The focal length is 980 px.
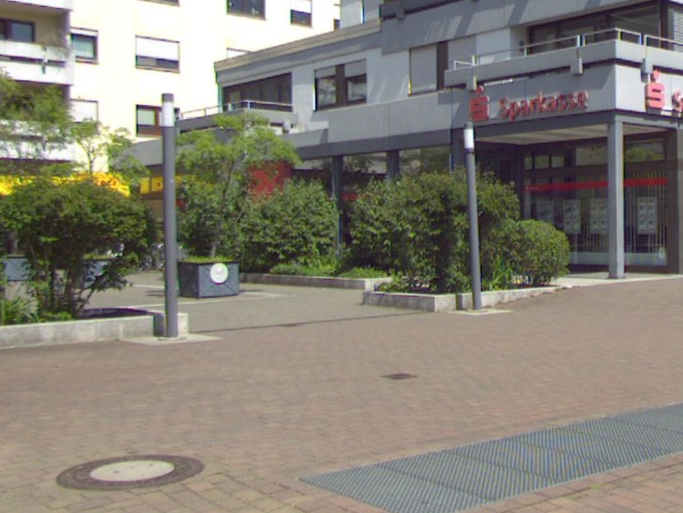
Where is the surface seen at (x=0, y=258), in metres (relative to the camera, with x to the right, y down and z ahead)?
(-4.07, 0.01, 12.69)

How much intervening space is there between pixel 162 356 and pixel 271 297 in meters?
10.2

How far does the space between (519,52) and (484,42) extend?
3.64ft

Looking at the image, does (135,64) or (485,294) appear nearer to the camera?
(485,294)

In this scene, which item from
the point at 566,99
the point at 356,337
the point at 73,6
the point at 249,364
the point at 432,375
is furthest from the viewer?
the point at 73,6

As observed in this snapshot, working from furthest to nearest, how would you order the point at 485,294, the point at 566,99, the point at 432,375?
1. the point at 566,99
2. the point at 485,294
3. the point at 432,375

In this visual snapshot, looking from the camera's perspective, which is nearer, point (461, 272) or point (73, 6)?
point (461, 272)

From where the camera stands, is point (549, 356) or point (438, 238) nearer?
point (549, 356)

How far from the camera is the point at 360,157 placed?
2943 centimetres

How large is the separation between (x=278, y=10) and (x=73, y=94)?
1020cm

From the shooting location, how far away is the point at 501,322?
13597 millimetres

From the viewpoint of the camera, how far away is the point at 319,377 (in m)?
8.93

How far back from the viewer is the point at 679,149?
2132 centimetres

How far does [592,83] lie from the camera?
66.9 feet

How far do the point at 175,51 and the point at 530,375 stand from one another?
35517mm

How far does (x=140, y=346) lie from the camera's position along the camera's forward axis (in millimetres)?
12031

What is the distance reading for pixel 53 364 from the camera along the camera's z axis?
10506 mm

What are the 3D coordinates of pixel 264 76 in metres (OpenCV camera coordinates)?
(-2.61, -6.03, 34.89)

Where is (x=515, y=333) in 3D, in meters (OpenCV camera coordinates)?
(2.13, 0.91, 11.84)

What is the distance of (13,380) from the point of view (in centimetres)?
932

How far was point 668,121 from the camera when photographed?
69.0ft

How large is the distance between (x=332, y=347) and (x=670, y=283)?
984 centimetres

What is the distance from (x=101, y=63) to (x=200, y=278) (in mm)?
21322
